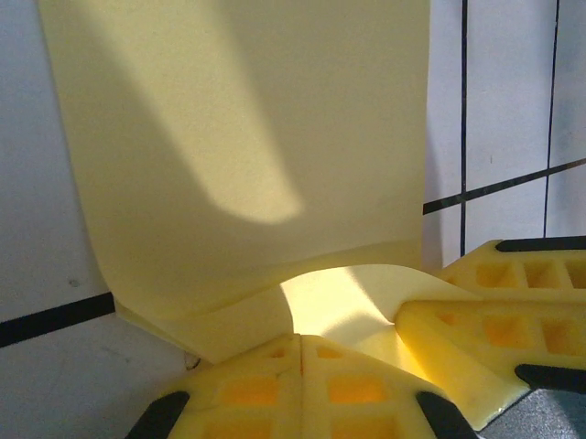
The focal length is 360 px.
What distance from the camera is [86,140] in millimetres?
61

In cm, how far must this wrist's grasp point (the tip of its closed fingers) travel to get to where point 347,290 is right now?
2.3

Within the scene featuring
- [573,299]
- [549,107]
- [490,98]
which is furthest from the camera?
[549,107]

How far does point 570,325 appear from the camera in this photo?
0.09 metres

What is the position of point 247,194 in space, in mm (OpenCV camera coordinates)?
(-10, -6, 82)

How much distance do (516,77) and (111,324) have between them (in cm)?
19.0

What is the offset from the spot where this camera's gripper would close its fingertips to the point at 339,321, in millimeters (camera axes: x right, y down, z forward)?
(12, -6, 10)

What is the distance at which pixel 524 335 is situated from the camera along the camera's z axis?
9.6 cm

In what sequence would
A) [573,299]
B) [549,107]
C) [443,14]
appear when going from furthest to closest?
[549,107], [443,14], [573,299]

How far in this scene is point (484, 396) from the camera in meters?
0.09

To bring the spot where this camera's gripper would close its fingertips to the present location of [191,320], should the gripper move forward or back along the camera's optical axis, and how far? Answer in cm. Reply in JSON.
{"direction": "back", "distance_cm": 1.8}

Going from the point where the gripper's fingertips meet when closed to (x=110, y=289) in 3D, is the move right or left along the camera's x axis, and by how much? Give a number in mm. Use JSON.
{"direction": "left", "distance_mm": 34}

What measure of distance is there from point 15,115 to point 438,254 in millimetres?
131

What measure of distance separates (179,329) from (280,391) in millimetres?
24

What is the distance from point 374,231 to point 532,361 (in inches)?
2.04

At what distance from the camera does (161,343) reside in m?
0.07

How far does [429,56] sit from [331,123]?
5.3 cm

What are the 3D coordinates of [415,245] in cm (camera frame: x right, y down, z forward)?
(4.3, 0.8, 12.6)

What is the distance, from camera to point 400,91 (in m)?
0.11

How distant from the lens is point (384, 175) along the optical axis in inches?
4.39

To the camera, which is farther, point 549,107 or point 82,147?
point 549,107

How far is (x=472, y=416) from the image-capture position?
0.327ft

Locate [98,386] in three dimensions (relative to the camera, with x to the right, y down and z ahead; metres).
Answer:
(-0.035, 0.030, 0.066)

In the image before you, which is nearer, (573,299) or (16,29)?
(16,29)

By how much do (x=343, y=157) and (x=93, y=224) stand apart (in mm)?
64

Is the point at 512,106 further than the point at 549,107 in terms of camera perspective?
No

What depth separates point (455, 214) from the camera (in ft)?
0.47
